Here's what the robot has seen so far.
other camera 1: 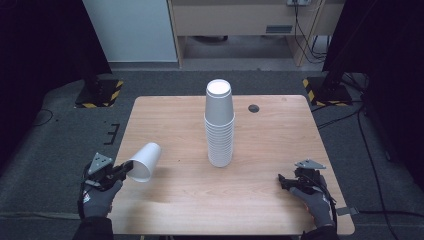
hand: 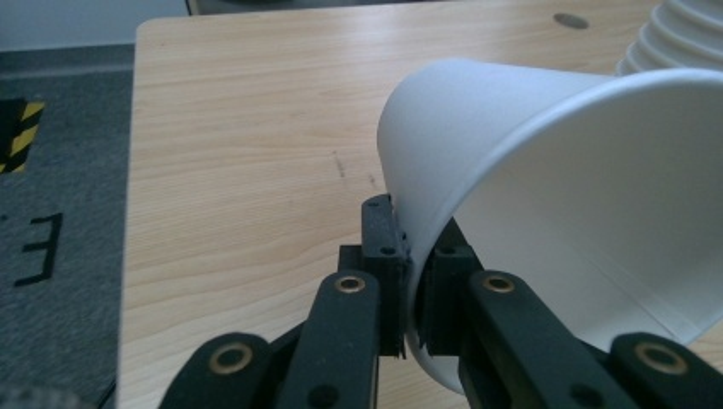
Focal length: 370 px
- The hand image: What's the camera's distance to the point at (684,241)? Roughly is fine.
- The camera is 4 inches from the point at (684,241).
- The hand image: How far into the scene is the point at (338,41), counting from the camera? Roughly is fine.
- Its depth is about 16 inches.
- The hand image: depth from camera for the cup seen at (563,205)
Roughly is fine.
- About 6 inches.
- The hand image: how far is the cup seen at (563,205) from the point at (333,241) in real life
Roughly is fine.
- I'd say 5 inches.
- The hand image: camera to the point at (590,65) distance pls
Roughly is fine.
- Estimated at 17 inches.
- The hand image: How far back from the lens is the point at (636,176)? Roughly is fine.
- 5 inches or so.
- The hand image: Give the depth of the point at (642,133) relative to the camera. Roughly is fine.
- I'd say 4 inches.
